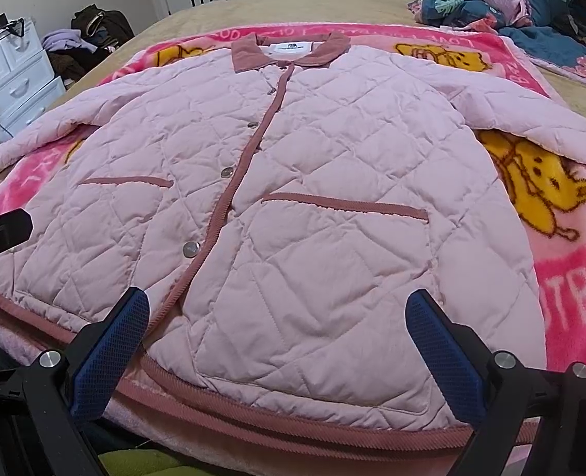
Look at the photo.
Query: Tell me the distance from the camera to point (343, 163). Report lengths in inches.
Result: 12 inches
Query: Where in the image can you see a pink quilted jacket?
Result: (280, 201)
